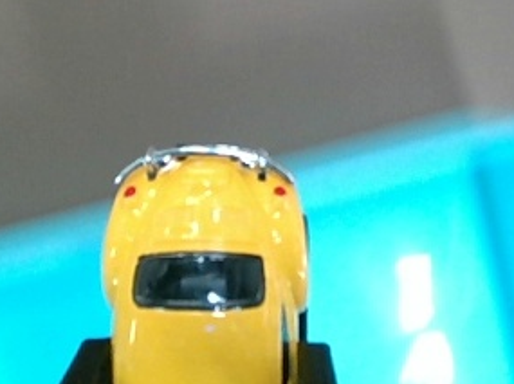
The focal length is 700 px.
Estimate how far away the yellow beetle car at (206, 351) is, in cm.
15.0
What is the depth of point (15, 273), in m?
0.323
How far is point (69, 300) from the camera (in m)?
0.325
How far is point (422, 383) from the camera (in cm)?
33.1
